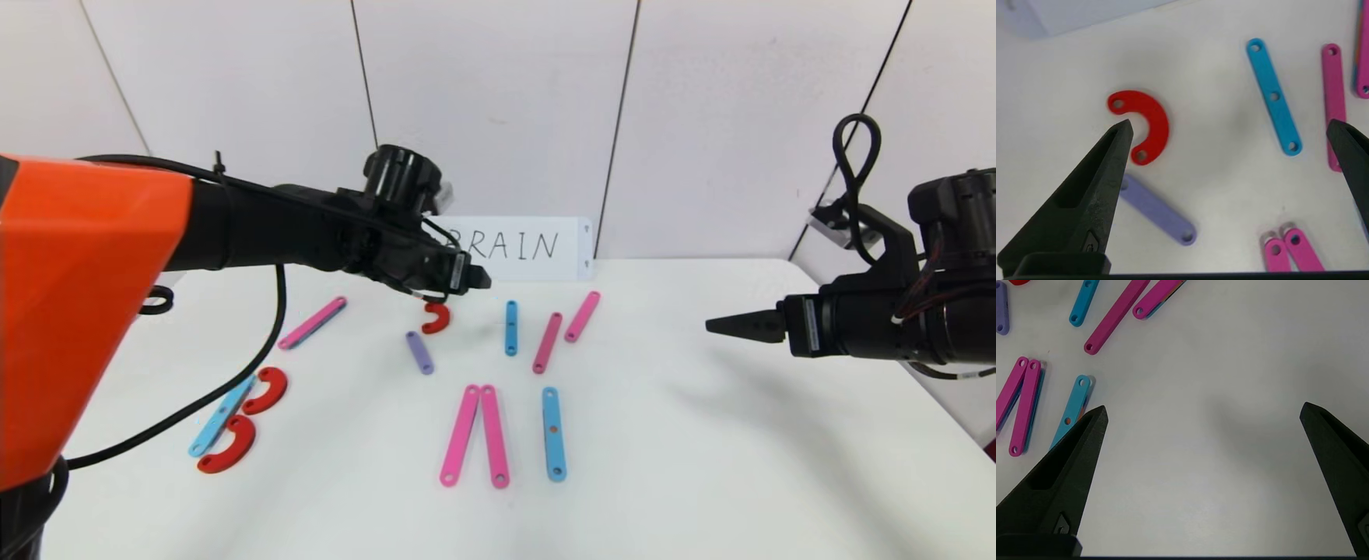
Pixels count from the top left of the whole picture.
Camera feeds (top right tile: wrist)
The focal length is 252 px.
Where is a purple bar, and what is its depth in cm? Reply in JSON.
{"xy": [1157, 212], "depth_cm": 21.6}
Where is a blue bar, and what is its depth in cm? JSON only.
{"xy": [1273, 95], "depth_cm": 24.2}
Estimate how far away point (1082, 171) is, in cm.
8.7
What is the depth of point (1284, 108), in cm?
23.7
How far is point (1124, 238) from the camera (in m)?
0.218
